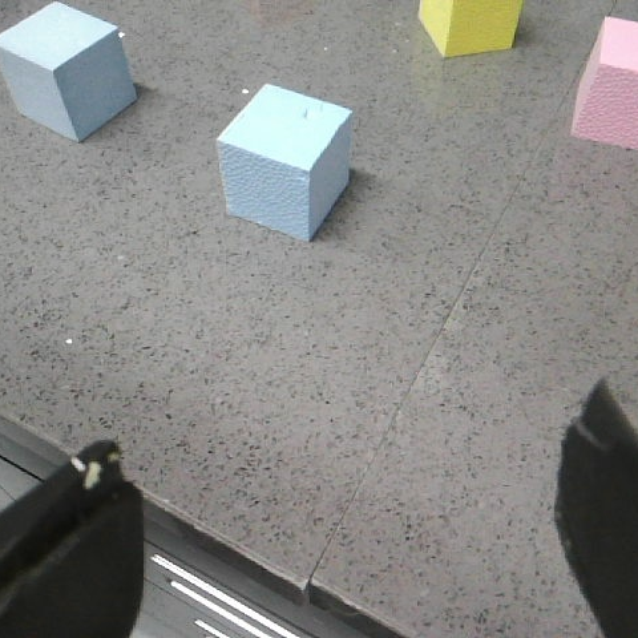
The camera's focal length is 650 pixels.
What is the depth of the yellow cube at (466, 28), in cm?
51.4
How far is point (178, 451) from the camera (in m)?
0.32
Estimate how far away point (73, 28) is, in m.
0.44
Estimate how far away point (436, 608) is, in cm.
28.3
